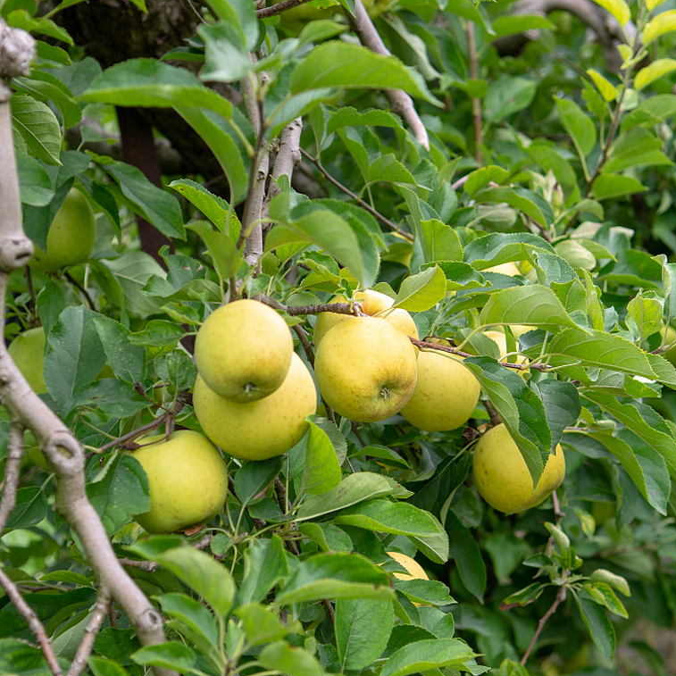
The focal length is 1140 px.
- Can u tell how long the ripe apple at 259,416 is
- 7.3 cm
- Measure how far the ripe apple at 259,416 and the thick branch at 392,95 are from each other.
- 54.9 cm
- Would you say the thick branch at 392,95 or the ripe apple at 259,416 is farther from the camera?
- the thick branch
